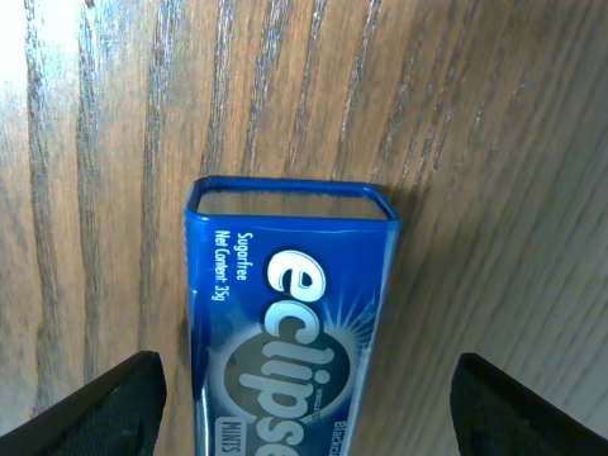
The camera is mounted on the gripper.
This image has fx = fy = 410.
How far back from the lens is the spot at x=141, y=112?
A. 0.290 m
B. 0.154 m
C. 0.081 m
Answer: C. 0.081 m
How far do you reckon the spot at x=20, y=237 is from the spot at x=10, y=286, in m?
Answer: 0.014 m
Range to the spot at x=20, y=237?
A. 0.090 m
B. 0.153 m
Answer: A. 0.090 m
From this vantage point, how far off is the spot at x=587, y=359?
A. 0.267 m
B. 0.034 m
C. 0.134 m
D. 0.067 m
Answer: C. 0.134 m
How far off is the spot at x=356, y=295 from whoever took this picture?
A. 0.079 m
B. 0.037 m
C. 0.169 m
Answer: A. 0.079 m
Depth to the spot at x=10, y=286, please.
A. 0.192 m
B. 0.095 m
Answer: B. 0.095 m
